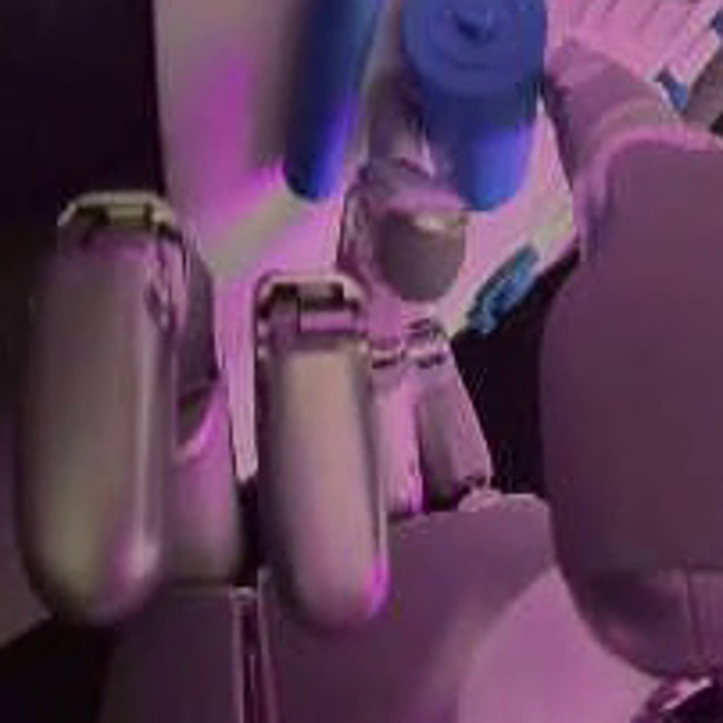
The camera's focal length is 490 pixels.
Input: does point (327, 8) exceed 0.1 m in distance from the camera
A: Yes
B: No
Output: B
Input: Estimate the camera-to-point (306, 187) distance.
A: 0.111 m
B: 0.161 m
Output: A
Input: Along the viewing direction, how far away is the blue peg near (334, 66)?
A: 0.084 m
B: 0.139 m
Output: A
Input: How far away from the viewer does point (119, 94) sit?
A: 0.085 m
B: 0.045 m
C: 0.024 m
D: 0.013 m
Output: A
